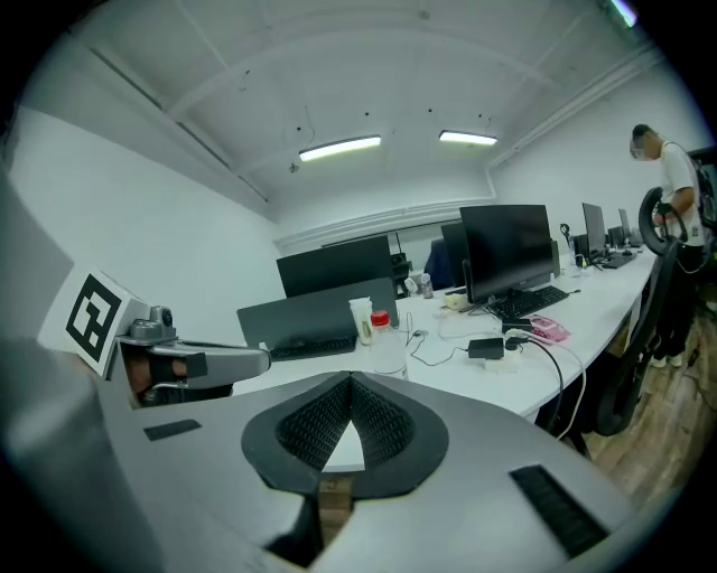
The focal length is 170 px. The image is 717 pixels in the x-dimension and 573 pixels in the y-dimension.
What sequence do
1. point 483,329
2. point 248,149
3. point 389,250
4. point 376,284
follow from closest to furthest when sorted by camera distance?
point 483,329, point 376,284, point 389,250, point 248,149

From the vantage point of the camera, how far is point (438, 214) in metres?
3.138

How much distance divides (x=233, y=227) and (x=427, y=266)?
259.8cm

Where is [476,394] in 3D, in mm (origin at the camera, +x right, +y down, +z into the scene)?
(265, 230, 287)

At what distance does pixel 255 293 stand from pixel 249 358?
2.586 meters

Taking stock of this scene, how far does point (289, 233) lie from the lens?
130.90 inches

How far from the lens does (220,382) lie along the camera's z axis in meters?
0.109

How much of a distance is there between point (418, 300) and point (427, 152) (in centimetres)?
344.5

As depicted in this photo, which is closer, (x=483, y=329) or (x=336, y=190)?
(x=483, y=329)

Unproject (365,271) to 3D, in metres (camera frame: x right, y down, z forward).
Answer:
(0.056, -0.092, 0.879)

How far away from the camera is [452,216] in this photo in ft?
10.466

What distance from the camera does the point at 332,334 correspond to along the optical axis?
2.563 feet

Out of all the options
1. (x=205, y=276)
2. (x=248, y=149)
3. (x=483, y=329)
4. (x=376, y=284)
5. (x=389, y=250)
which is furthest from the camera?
(x=248, y=149)

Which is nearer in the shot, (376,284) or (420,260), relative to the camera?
(376,284)

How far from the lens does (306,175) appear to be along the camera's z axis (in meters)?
3.037

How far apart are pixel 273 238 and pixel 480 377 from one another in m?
3.720

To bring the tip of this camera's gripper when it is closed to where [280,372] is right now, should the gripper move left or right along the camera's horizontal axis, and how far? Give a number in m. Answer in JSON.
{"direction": "left", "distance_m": 0.278}

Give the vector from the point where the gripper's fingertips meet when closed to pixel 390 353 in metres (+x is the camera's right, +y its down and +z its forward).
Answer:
(0.067, 0.056, 0.168)

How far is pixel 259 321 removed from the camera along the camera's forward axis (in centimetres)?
78.5

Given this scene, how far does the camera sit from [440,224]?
11.318 feet

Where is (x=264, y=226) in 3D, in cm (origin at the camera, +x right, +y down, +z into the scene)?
(-176.9, -122.8, 299.9)

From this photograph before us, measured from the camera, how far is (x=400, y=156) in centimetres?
286.2

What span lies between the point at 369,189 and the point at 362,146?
122.5cm

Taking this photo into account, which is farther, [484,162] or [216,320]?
[484,162]

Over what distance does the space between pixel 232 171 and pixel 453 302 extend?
11.725ft

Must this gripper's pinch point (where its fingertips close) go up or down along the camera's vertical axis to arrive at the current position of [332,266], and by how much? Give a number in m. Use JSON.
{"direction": "up", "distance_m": 0.168}

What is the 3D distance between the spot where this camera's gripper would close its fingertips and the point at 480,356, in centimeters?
42.0
